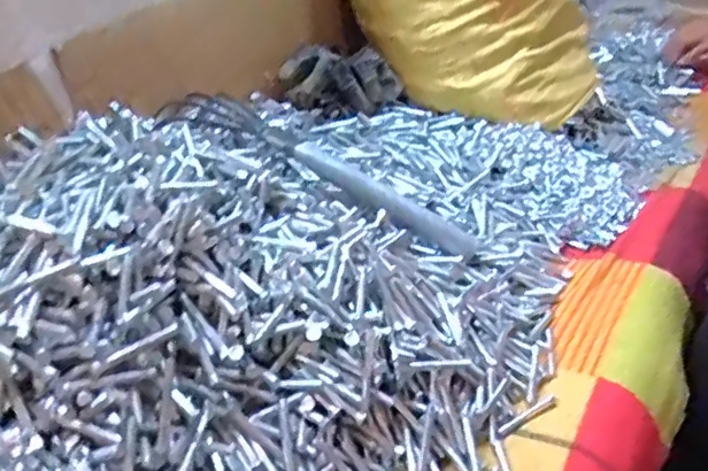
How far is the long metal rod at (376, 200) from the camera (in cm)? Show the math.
Endpoints: (292, 148), (475, 254)
Actual size ≈ 18.9 cm
Apparent size = √((475 - 292)² + (254 - 148)²) = 211 px
Focal length ≈ 660 px
Depth = focal length × actual size / apparent size = 660 × 18.9 / 211 = 59.1 cm
